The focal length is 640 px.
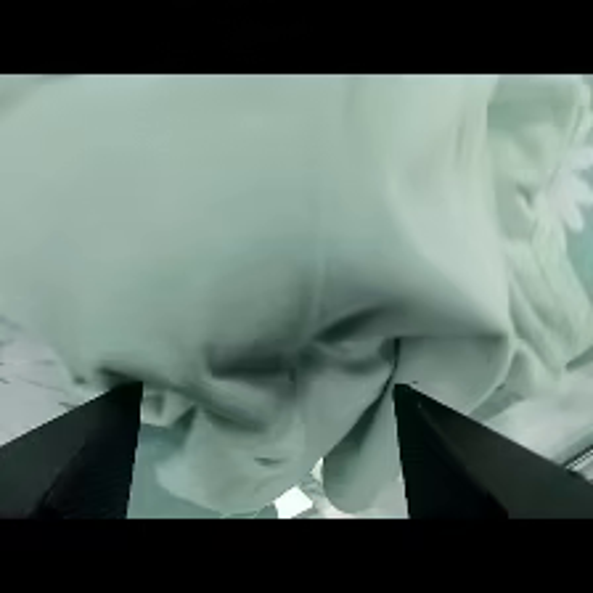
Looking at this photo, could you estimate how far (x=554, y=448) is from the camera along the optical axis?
0.387 m

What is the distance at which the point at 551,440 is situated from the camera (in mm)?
385
